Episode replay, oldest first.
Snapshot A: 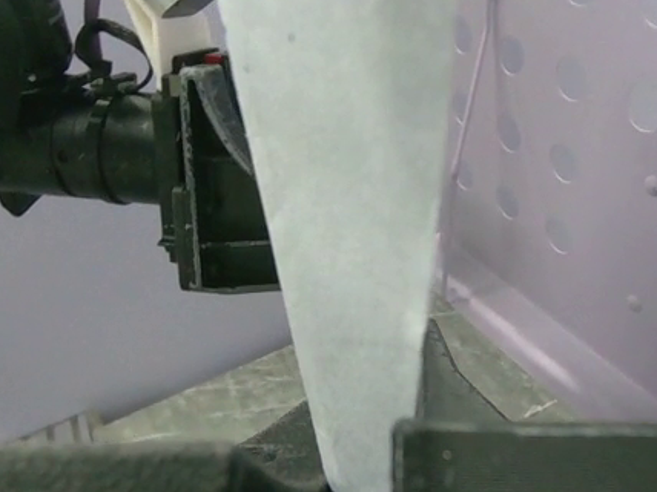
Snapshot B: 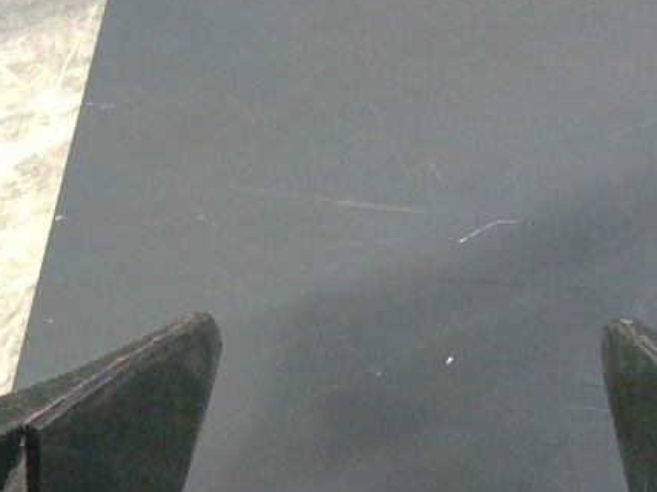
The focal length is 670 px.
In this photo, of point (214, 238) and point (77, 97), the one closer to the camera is point (214, 238).
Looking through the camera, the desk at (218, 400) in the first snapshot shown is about 0.919 meters away.
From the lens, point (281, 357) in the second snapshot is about 0.190 meters away.
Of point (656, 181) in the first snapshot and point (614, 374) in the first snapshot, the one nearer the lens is point (656, 181) in the first snapshot.
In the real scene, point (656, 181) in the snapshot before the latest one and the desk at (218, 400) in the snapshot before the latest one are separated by 0.750 meters, point to point.
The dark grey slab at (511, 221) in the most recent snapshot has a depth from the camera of 0.208 meters.
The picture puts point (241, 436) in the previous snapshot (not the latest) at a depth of 0.866 meters.
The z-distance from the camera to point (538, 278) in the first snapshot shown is 0.369 meters.
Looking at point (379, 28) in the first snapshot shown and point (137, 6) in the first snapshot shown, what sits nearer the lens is point (379, 28) in the first snapshot shown.
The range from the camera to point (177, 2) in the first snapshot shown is 0.304 meters.
